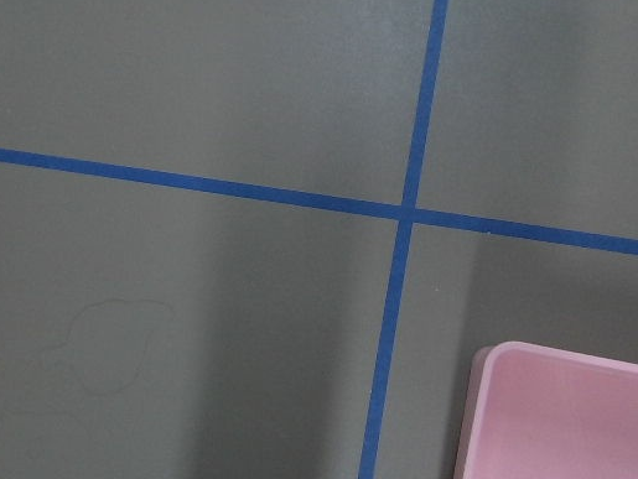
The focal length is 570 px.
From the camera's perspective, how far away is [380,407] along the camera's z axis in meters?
0.38

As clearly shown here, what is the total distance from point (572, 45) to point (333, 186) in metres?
0.19

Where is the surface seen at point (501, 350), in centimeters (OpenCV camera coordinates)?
(8.9, 5.5, 28.0)

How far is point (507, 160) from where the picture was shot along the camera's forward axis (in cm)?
39.0

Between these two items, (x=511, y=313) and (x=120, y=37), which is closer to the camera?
(x=511, y=313)

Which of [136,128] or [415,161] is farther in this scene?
[136,128]

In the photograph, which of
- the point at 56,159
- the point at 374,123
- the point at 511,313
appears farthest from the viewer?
the point at 56,159

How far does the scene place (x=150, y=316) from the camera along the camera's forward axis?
41.0cm

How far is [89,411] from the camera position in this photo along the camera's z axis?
1.340ft

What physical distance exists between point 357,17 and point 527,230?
0.631 ft

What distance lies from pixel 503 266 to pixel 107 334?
0.28 metres

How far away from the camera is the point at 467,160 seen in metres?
0.39

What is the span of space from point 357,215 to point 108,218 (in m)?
0.18

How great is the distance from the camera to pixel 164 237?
415mm

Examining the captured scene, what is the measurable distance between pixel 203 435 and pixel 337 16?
31.2 centimetres

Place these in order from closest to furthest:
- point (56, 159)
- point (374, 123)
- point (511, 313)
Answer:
point (511, 313) → point (374, 123) → point (56, 159)

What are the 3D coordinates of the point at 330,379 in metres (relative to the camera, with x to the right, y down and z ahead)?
(0.008, 0.096, 0.389)

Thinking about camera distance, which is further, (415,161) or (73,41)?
(73,41)

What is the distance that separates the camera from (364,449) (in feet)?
1.25

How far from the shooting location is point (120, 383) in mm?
408

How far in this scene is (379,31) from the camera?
41.0cm

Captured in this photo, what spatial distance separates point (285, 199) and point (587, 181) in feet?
0.67

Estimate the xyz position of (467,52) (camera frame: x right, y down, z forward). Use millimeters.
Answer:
(104, -130, 401)
